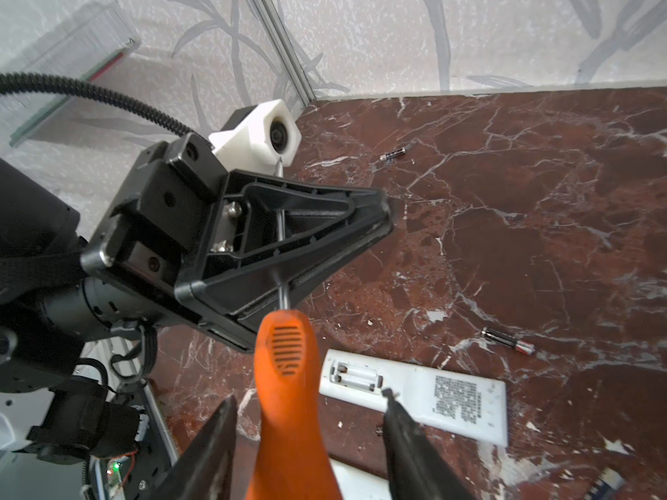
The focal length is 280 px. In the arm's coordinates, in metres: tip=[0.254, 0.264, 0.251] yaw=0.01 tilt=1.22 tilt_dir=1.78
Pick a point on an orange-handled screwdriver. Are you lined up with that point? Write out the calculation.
Orange-handled screwdriver: at (284, 359)
Where the gripper would land if lowered vertically: (302, 413)
Error right in the image ≈ 0.004 m
Error up in the image ≈ 0.010 m
Image right, in the arm's axes = (cos(yaw), sin(yaw)) = (cos(0.01), sin(0.01)) = (1.000, 0.010)
Image up, in the arm's axes = (-sin(yaw), cos(yaw)) = (-0.010, 1.000)
Move = error right × image right + error up × image up = 0.004 × (1.000, 0.010) + 0.010 × (-0.010, 1.000) = (0.004, 0.010) m
Target = tip + move = (0.254, 0.264) + (0.004, 0.010) = (0.258, 0.274) m
Length of the move = √(0.004² + 0.010²) = 0.011 m
Lined up (within 0.02 m)? 0.011 < 0.02, so yes
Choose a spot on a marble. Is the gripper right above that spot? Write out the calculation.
Marble: at (516, 208)
Where the gripper would land if lowered vertically: (302, 413)
Error right in the image ≈ 0.169 m
Error up in the image ≈ 0.236 m
Image right, in the arm's axes = (cos(yaw), sin(yaw)) = (cos(0.01), sin(0.01)) = (1.000, 0.010)
Image up, in the arm's axes = (-sin(yaw), cos(yaw)) = (-0.010, 1.000)
Move = error right × image right + error up × image up = 0.169 × (1.000, 0.010) + 0.236 × (-0.010, 1.000) = (0.167, 0.238) m
Target = tip + move = (0.254, 0.264) + (0.167, 0.238) = (0.421, 0.502) m
Length of the move = √(0.167² + 0.238²) = 0.291 m
Lined up (within 0.02 m)? 0.291 ≥ 0.02, so no
